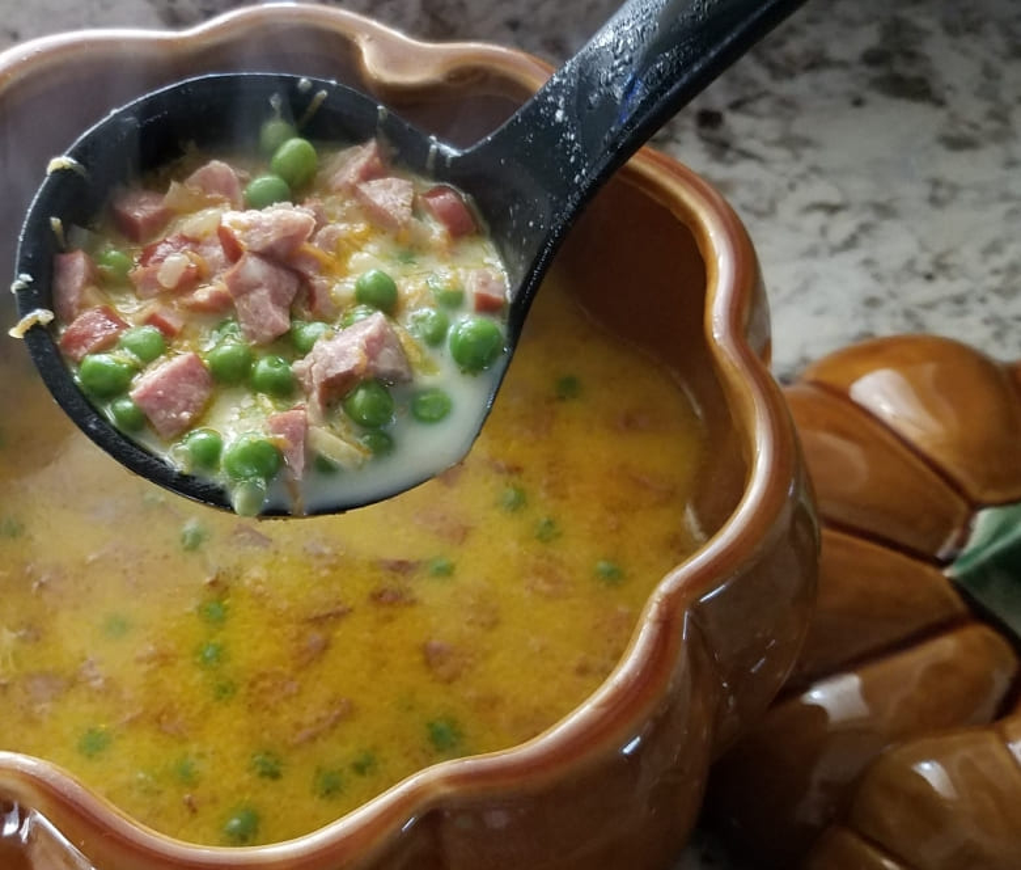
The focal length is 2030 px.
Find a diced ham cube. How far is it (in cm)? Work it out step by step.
Pixel: (352, 359)
Endpoints: (300, 380), (399, 341)
Apparent span = √((399 - 300)² + (380 - 341)²) = 106 px
True span ≈ 1.8 cm
Depth = focal length · true span / apparent span = 2030 · 1.8 / 106 = 34.5 cm
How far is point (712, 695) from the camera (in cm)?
32.5
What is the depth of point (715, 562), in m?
0.32
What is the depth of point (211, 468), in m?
0.34
